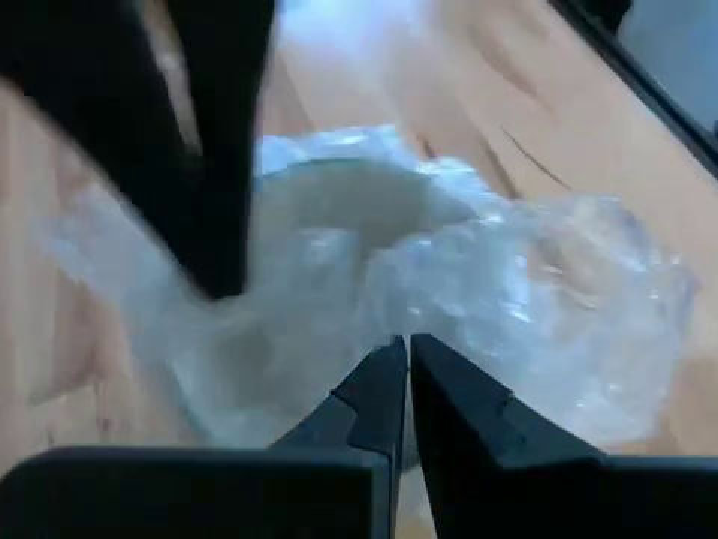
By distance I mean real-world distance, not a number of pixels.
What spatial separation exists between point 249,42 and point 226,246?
4.4cm

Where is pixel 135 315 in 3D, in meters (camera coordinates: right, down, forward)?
(-0.105, 0.022, 0.228)

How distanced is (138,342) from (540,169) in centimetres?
21.9

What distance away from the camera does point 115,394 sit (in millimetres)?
210

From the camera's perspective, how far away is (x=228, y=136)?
0.315 feet

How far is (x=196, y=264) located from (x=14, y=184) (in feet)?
0.748

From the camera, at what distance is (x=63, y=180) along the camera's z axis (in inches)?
10.68

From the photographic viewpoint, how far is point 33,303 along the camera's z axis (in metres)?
0.234

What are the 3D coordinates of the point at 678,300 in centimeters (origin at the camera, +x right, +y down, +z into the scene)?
(14.5, 1.4, 21.8)

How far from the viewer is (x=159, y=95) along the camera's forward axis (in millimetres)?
89

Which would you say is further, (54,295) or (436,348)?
(54,295)

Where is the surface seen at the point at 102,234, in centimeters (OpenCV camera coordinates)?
(-13.3, -1.8, 25.1)

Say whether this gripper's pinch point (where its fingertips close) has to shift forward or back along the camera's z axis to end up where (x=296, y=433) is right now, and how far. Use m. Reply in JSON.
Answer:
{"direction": "back", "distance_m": 0.047}

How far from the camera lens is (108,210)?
0.850 ft

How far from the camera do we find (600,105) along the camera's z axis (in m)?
0.279

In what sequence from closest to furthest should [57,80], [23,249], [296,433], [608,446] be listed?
1. [296,433]
2. [57,80]
3. [608,446]
4. [23,249]

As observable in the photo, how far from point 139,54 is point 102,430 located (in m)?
0.173

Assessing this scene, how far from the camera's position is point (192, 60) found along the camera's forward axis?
8.7 cm

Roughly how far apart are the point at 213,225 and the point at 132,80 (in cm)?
3.3

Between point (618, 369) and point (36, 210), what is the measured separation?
299 mm

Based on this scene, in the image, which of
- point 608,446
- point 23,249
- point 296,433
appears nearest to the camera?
point 296,433

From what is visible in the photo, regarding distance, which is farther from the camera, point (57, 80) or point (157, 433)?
point (157, 433)

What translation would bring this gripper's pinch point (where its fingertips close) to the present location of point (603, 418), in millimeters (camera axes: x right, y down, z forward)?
(87, 39, 82)

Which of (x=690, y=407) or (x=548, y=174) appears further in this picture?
(x=548, y=174)

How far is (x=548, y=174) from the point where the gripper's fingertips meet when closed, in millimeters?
188

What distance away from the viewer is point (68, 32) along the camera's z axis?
0.080 meters

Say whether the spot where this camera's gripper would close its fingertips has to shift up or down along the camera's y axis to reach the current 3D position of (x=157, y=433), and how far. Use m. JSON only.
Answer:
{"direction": "down", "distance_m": 0.047}
